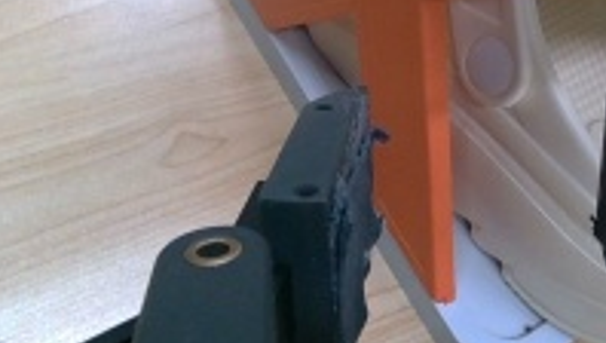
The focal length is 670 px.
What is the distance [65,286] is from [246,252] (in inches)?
5.16

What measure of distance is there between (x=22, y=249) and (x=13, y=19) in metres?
0.081

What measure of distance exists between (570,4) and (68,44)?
0.562 ft

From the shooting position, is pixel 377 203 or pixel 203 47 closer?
pixel 377 203

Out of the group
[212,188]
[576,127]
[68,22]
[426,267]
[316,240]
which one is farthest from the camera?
[68,22]

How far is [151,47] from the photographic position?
235mm

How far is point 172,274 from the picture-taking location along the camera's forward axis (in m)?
0.074

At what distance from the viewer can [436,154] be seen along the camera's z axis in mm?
169

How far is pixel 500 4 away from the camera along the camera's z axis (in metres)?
0.164

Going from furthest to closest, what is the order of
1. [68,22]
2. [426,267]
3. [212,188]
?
[68,22]
[212,188]
[426,267]

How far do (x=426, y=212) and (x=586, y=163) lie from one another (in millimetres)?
44

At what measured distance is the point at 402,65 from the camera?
0.165 m

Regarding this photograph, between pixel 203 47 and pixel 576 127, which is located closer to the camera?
pixel 576 127

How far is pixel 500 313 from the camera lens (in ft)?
0.648

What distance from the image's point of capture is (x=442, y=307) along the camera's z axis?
0.639 ft

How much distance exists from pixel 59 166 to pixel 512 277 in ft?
0.453

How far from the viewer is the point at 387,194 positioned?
0.640 feet

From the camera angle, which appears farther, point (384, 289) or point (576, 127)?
point (384, 289)

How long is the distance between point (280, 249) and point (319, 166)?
12 millimetres

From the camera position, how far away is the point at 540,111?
0.168 m

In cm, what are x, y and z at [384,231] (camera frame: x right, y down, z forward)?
(2.6, 1.9, 20.7)

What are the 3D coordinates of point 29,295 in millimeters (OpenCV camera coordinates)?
(-70, 32, 190)

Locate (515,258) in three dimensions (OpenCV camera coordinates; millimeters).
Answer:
(63, 26, 191)
